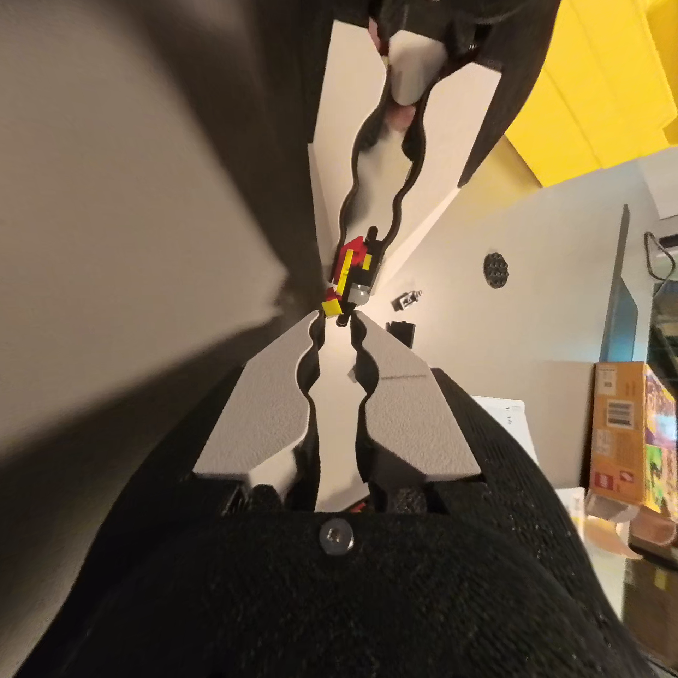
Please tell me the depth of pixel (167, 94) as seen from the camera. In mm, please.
About 131 millimetres from the camera.
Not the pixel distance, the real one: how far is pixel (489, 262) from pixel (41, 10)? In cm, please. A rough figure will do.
About 29 centimetres apart.
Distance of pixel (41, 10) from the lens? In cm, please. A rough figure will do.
About 11 centimetres from the camera.
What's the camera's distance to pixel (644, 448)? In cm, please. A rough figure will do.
Looks like 30 centimetres.
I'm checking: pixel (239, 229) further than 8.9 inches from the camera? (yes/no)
no
